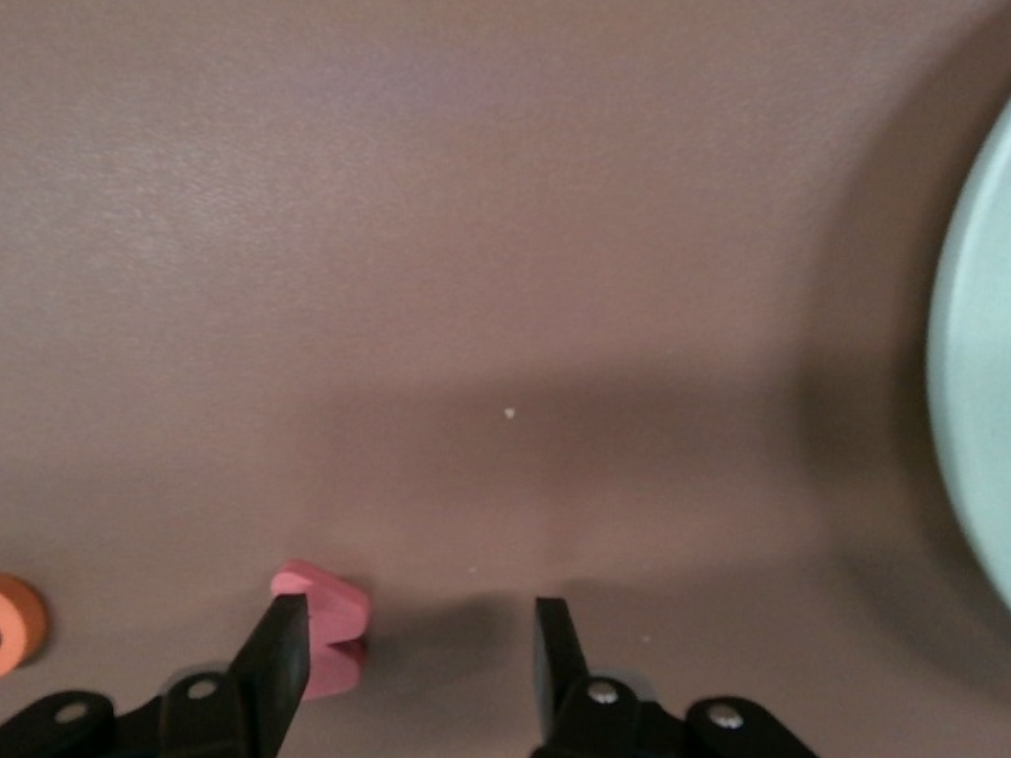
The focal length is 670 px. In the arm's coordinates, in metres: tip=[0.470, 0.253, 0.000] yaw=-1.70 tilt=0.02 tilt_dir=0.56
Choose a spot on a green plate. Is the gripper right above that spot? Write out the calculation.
Green plate: at (972, 297)
Where the gripper would land: (425, 619)
Error right in the picture ≈ 0.122 m
Error up in the picture ≈ 0.079 m
Picture right, in the arm's axes = (cos(yaw), sin(yaw)) = (cos(-1.70), sin(-1.70)) = (-0.129, -0.992)
Picture up, in the arm's axes = (-sin(yaw), cos(yaw)) = (0.992, -0.129)
Move = error right × picture right + error up × picture up = 0.122 × (-0.129, -0.992) + 0.079 × (0.992, -0.129) = (0.063, -0.131) m
New position = tip + move = (0.470, 0.253) + (0.063, -0.131) = (0.533, 0.122) m
Length of the move = √(0.063² + (-0.131)²) = 0.145 m
Lined up (within 0.02 m)? 0.145 ≥ 0.02, so no
